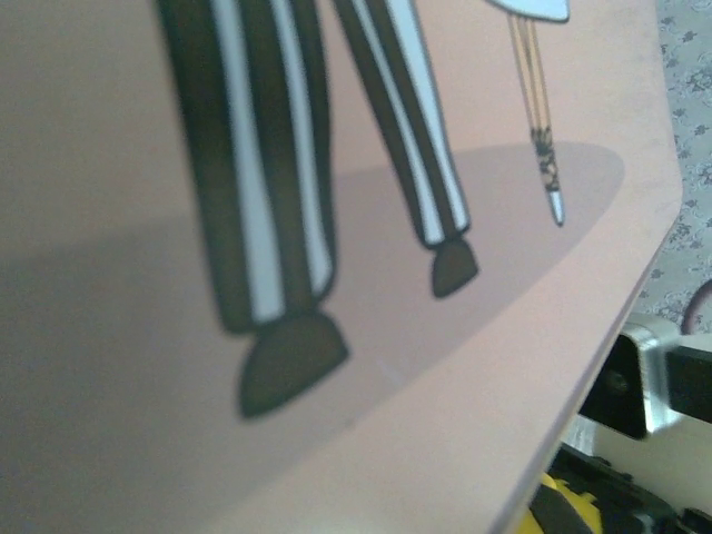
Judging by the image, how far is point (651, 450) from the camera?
169mm

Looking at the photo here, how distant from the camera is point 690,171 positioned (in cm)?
54.4

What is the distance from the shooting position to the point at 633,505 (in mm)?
152

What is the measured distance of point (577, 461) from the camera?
0.588 ft

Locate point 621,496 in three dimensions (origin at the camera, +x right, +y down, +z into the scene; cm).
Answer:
(9.4, 8.3, 15.7)

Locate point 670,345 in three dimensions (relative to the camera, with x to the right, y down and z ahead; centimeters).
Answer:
(10.9, 2.7, 15.2)

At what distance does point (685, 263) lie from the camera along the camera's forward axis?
556 millimetres

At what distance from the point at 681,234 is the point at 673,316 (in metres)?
0.108

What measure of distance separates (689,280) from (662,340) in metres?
0.511

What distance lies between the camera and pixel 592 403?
6.88 inches

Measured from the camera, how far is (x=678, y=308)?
565mm

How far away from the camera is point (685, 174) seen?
54.7cm

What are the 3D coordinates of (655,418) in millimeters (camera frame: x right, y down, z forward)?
(105, 54, 154)

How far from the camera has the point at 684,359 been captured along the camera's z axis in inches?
5.82
